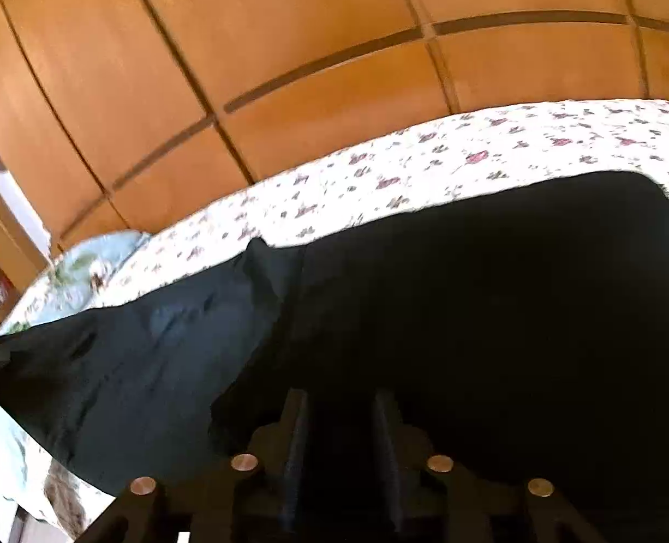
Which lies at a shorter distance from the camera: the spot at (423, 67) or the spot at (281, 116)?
The spot at (423, 67)
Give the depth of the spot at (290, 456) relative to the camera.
7.5 centimetres
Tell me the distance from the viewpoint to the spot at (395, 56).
42.0 centimetres
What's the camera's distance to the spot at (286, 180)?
49.4 centimetres
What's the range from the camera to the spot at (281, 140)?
54.1 centimetres
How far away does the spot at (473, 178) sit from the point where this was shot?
27.7 centimetres
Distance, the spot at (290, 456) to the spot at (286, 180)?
46.3 centimetres
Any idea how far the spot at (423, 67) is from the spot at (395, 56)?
4.4 centimetres
